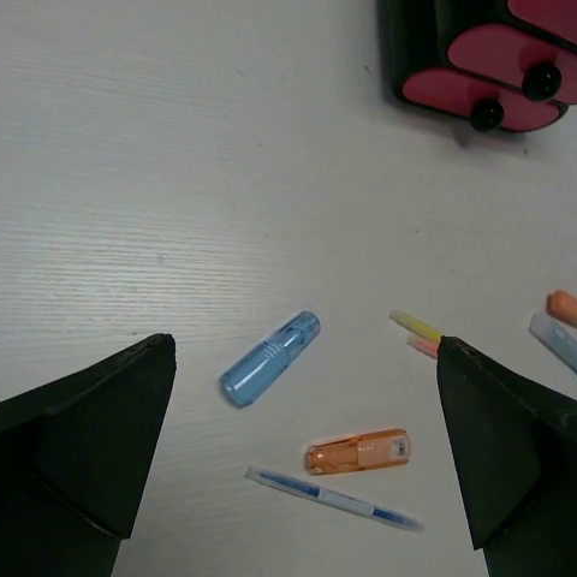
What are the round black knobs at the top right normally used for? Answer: pulling drawers open
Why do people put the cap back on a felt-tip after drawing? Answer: It keeps the ink from drying out.
What does the short blue marker at <271, 360> measure across? Give it in mm. Tell me briefly. Answer: Maybe 26 mm.
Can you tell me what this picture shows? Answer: A black gripper is above a pale tabletop with small blue, orange and yellow items scattered on it, and a black and pink set of drawers sits at the top right.
What's the end-to-end length of the short blue marker at <271, 360>? Give it in mm. Tell me briefly. Answer: Approximately 87 mm.
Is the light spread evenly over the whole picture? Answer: No, the middle of the surface is brighter and the corners are darker.
